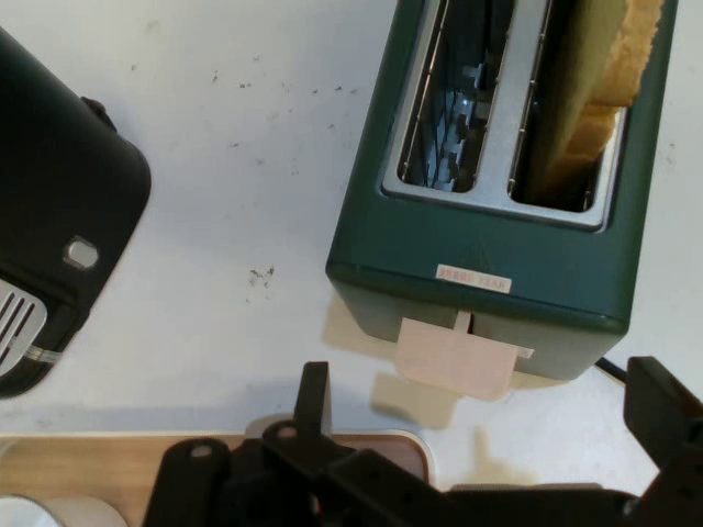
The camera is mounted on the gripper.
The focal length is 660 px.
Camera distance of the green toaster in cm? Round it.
Approximately 28 cm

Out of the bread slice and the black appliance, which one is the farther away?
The black appliance

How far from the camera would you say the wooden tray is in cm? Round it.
Approximately 43 cm

